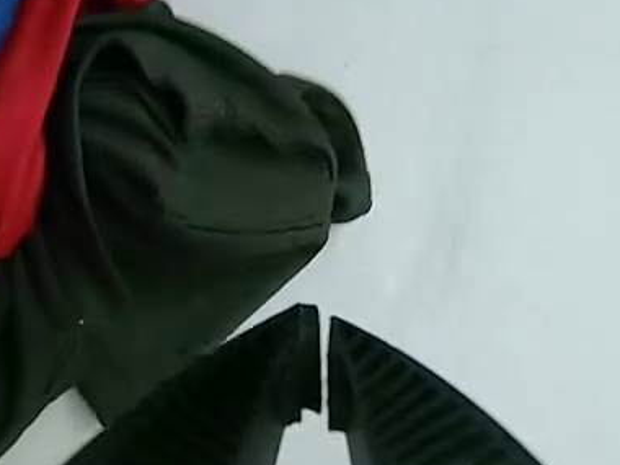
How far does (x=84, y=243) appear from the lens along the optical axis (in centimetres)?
21.0

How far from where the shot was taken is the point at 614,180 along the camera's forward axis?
29.5 centimetres

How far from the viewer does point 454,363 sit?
25.4 cm

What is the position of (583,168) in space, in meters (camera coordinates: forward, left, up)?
(0.294, -0.112, 0.026)

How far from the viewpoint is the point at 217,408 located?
0.107 meters

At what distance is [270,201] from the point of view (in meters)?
0.217

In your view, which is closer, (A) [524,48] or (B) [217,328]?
(B) [217,328]

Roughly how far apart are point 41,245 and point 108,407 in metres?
0.051

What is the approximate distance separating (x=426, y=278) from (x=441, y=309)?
0.012m

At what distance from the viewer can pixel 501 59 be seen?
0.305 m

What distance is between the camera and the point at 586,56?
12.44 inches

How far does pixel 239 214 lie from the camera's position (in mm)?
212

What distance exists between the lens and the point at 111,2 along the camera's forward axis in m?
0.217

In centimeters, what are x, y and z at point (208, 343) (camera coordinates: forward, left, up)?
(23.2, 3.2, -3.5)

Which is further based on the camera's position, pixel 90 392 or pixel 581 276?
pixel 581 276

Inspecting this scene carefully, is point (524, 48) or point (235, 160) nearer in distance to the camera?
point (235, 160)

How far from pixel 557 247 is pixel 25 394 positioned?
0.191 metres

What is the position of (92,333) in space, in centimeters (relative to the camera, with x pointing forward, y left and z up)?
(21.9, 6.3, -2.9)

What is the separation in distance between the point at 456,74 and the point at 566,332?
11.2 centimetres

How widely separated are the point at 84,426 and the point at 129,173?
0.079 meters

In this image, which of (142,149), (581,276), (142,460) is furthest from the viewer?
(581,276)

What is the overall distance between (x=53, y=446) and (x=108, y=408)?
1.8 centimetres

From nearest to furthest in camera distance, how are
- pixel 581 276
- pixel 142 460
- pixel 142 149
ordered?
1. pixel 142 460
2. pixel 142 149
3. pixel 581 276
